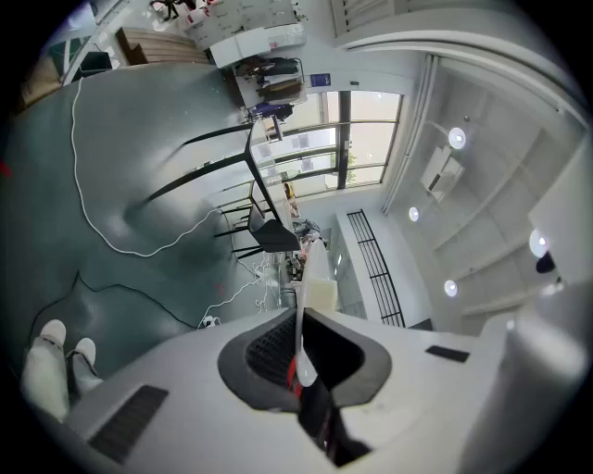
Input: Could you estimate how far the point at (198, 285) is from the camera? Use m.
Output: 0.928
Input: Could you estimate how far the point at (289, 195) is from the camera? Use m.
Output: 4.937
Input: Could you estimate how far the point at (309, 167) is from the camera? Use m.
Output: 4.555
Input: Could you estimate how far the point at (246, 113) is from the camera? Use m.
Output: 2.659
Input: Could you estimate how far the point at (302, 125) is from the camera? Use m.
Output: 3.323
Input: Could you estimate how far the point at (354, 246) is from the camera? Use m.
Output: 5.400
